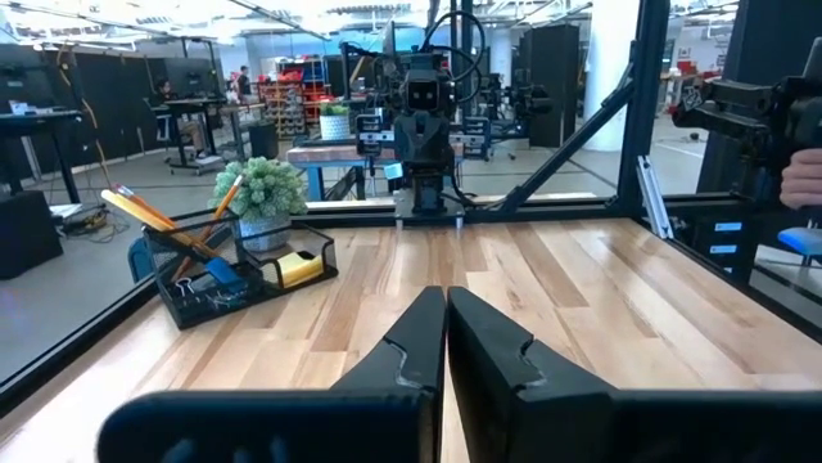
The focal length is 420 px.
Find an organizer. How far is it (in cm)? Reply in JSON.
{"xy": [275, 272], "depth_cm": 53.8}
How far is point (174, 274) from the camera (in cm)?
50.6
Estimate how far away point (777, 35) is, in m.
2.320
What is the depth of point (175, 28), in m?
4.212
